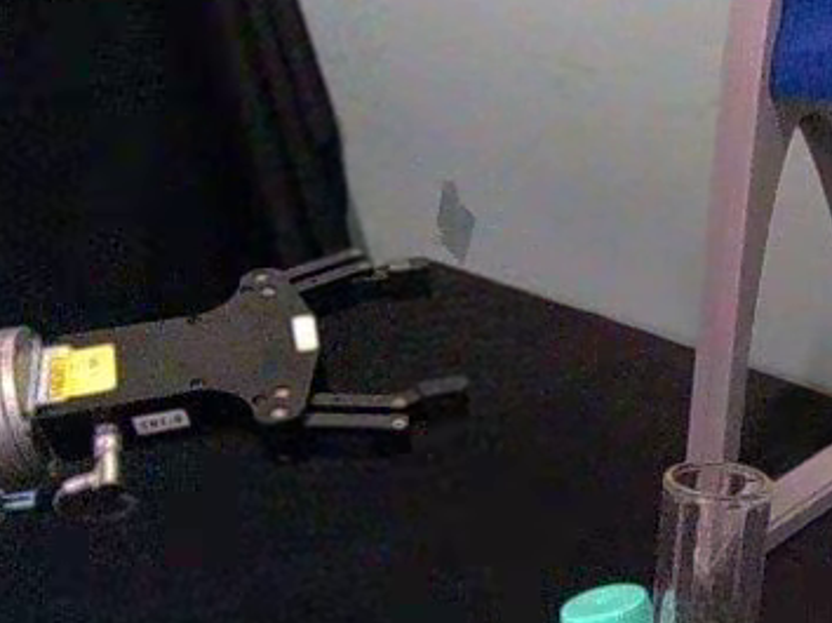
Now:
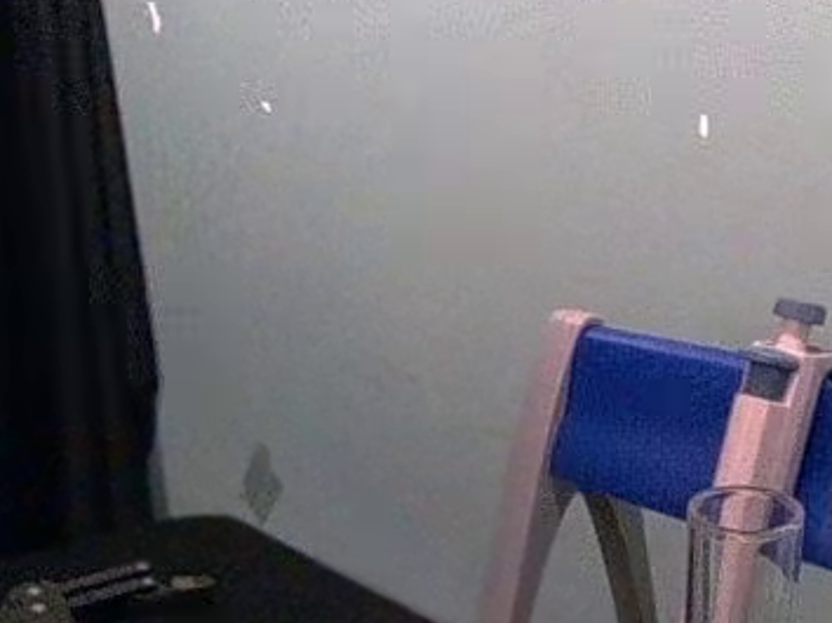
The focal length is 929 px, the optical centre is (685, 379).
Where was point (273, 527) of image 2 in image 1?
[473, 265]
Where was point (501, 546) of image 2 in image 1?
[722, 186]
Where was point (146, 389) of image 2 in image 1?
[329, 145]
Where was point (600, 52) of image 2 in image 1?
out of view
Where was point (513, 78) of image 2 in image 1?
out of view
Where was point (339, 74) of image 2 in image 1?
out of view
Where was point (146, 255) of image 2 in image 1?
[303, 1]
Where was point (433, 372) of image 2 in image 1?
[611, 59]
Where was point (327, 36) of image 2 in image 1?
out of view
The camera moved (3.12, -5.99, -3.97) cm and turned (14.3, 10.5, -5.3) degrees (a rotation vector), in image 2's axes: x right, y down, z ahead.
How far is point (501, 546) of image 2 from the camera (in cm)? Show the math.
In image 1: (722, 186)
Lens distortion: small
Corrected for the turn = (722, 186) rotated by (-14.3, -10.5, 5.3) degrees = (558, 417)
Disparity in y = 417 - 546 = -129 px
Pixels from centre = 417 - 379 = 38 px
Depth = (focal length * move down - pixels from centre * move ahead) / disparity = (929 * (-5.99) - 38 * (-3.97)) / (-129) = (-5564.71 - (-150.86)) / (-129) = -5413.85 / (-129) = 42.0 cm
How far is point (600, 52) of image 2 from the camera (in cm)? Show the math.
In image 1: out of view, so can't triangulate
Depth by eye ~ 51.9 cm
